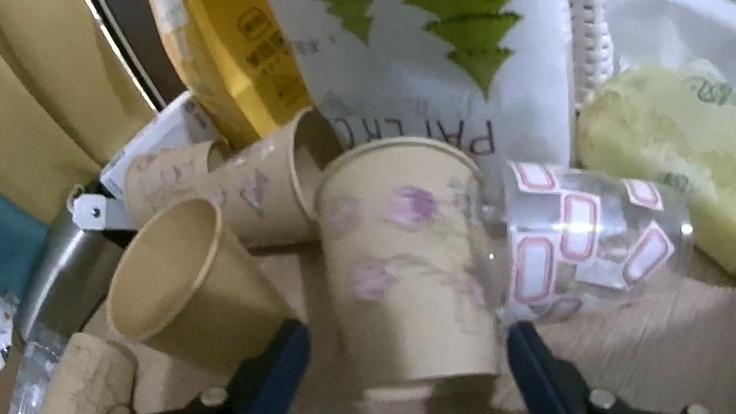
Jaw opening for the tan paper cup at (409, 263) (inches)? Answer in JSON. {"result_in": 2.3}
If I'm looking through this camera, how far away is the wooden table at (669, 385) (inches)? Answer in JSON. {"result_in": 4.2}
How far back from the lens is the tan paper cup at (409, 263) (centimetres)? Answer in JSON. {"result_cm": 10.9}
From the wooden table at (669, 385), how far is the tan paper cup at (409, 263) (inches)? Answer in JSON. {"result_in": 4.7}
